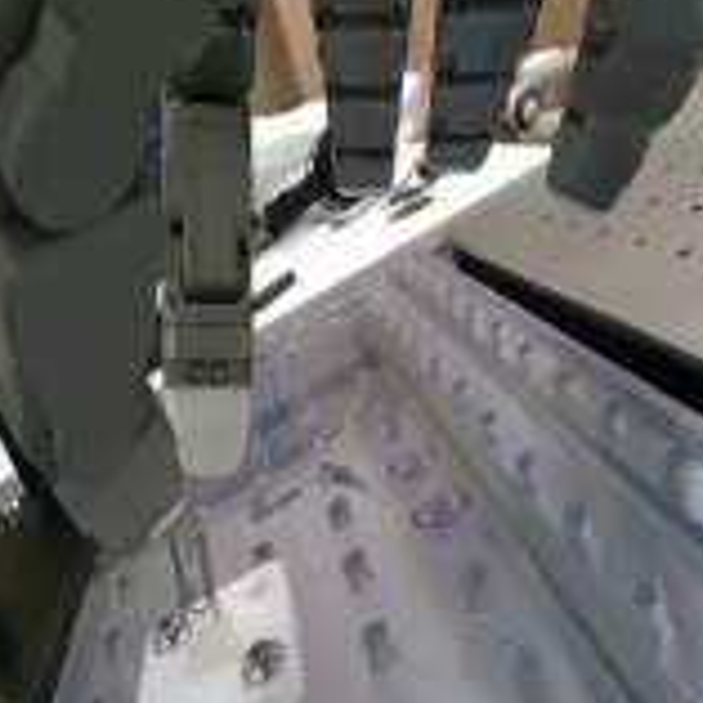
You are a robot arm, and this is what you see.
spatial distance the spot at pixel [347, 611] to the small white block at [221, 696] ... 3.3 centimeters
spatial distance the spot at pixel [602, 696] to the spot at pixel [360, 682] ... 4.7 centimeters
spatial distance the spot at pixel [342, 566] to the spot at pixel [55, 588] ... 10.7 centimeters
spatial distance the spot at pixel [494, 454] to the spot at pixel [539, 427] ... 1.4 centimeters
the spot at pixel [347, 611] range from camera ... 14.6 centimeters
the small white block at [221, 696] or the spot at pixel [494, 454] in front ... the small white block at [221, 696]
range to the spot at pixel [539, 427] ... 17.3 centimeters
